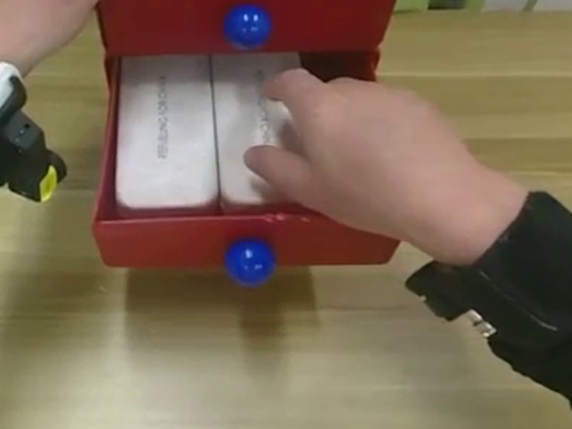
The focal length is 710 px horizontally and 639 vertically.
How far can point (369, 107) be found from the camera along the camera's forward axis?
363mm

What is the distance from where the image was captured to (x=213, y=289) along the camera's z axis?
535 mm

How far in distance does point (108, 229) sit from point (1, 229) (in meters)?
0.17

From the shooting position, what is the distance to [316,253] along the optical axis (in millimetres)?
562

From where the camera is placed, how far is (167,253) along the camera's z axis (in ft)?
1.41

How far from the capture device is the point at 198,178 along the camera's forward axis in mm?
457

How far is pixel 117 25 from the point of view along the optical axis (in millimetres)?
433

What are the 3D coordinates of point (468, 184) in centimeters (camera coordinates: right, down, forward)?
(8.4, -1.6, 34.7)

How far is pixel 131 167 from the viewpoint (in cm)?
45.6

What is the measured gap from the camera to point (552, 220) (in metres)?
0.34

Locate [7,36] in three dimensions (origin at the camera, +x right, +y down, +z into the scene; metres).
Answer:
(-0.140, -0.098, 0.338)

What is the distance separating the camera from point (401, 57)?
0.66 metres

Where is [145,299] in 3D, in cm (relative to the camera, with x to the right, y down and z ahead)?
(-10.2, 6.7, 52.2)
